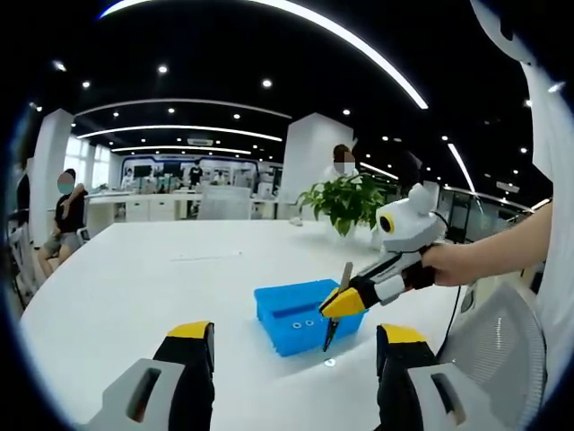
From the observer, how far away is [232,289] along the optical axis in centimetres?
38.9

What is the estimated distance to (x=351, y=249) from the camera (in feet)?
2.66

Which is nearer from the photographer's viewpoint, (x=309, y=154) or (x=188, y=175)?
(x=309, y=154)

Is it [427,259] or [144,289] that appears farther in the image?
[144,289]

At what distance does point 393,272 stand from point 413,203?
0.281 feet

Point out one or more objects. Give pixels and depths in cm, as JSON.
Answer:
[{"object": "tweezers", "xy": [334, 326], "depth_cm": 21.3}, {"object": "container", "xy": [291, 314], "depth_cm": 32.7}, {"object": "potted plant", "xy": [345, 202], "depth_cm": 71.0}]

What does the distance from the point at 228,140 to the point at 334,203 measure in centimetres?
475.4

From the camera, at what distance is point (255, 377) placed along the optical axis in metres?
0.19

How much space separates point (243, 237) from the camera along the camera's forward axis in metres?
0.79

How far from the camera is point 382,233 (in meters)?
0.24

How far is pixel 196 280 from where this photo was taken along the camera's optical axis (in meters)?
0.40

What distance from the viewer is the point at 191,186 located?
13.971ft

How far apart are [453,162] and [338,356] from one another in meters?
5.03

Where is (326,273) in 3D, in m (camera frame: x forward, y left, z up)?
(0.536, -0.082, -0.114)

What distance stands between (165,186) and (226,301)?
5.05 metres

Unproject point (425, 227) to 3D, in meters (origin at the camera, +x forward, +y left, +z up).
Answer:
(0.185, -0.149, 0.007)

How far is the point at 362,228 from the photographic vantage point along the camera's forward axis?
1.36 meters

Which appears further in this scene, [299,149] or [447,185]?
[447,185]
